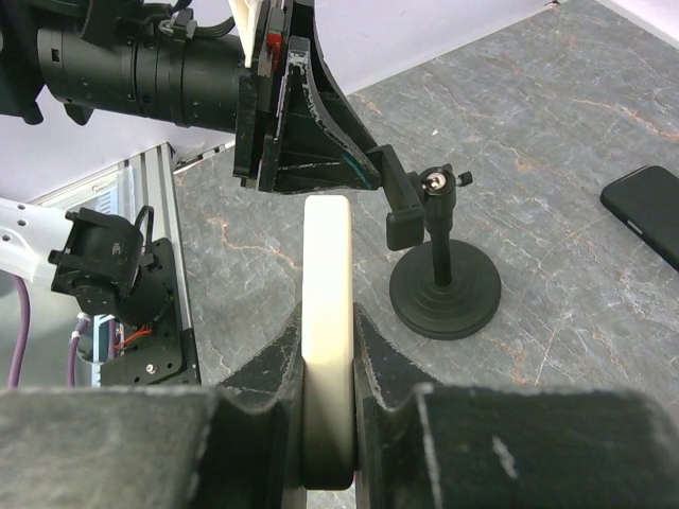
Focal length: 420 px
[request] How much extra distance from the camera does the point at (298,209) have compared with the point at (629,224)? (in mm)
[reply] 126
[request] camera-to-point at (170,171) minus camera-to-point at (173,286)? (in mm)
[reply] 138
[request] Checking: how far is the point at (425,287) from my camera right now? (in mm)
[reply] 425
[request] Along the viewing direction, how far away is the point at (198,339)? (in mm)
[reply] 475
[request] Measure the straight-line distance from the point at (173,286) to the point at (198,339). (in mm)
[reply] 82
